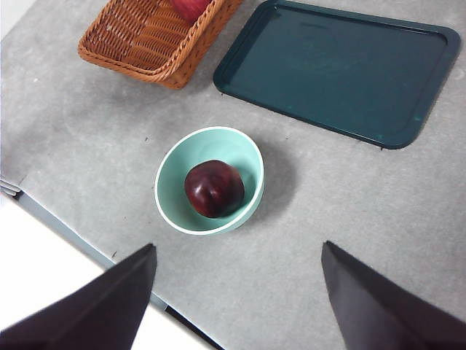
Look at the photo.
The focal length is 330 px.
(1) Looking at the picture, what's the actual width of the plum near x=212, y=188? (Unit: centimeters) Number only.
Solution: 6.0
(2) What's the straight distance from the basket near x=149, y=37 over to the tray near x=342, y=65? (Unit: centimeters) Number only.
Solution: 31.4
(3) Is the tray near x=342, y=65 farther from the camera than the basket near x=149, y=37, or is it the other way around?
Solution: basket
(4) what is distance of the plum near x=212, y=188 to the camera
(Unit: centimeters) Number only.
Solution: 32.7
